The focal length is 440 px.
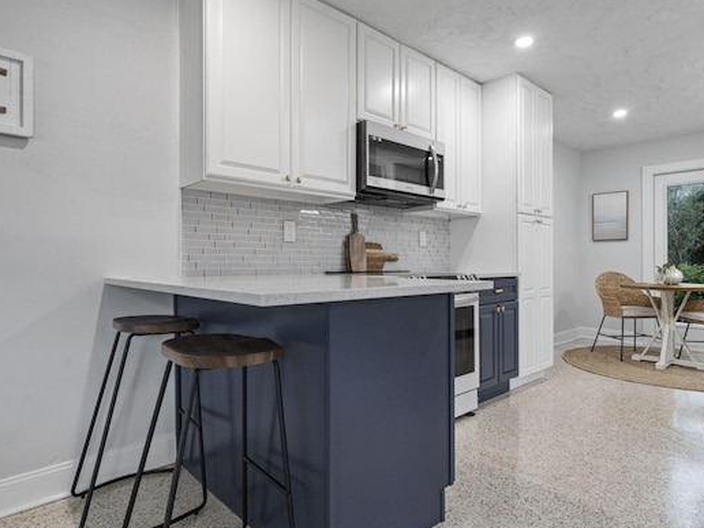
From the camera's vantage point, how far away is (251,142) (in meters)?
2.25

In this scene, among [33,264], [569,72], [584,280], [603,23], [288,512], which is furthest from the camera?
[584,280]

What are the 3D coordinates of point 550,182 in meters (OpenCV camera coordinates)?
(1.78, -0.73, 3.87)

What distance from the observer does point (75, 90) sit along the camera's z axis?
6.70ft

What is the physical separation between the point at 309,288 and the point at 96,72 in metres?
1.73

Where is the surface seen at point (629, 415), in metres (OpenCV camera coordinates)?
(1.86, 1.01, 2.89)

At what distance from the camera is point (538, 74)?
3.45 meters

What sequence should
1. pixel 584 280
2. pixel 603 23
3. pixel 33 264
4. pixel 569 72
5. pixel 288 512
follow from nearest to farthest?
pixel 288 512
pixel 33 264
pixel 603 23
pixel 569 72
pixel 584 280

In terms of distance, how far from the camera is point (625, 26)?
2.69 m

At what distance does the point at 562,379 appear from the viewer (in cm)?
376

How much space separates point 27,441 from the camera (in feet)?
6.31

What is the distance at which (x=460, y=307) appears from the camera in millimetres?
2863

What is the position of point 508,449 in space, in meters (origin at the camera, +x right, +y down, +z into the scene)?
(0.86, 1.02, 2.40)

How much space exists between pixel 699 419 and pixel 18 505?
3764mm

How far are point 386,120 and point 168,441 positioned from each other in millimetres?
2291

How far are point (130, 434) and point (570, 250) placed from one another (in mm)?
5398

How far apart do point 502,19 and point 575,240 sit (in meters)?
3.91

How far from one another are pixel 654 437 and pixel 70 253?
10.7 feet

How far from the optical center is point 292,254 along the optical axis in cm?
280

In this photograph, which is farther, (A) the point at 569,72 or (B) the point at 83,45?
(A) the point at 569,72

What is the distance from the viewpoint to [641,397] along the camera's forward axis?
326cm

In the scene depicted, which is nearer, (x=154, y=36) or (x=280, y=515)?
(x=280, y=515)

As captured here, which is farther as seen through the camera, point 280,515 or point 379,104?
point 379,104
